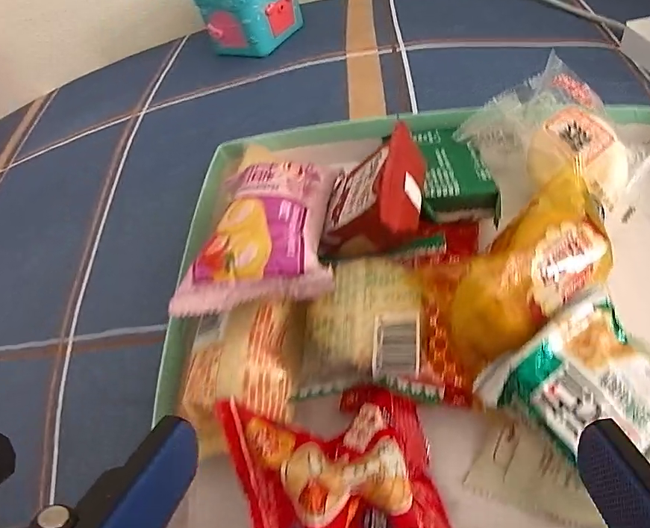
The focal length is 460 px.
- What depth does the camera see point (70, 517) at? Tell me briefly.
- Measured from the camera, point (70, 517) is 0.066 metres away.
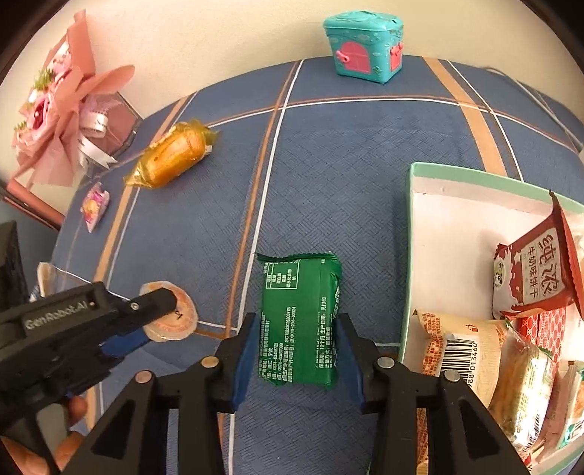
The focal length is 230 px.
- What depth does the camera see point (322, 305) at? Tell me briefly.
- Measured from the camera, point (322, 305) is 0.109 metres away.
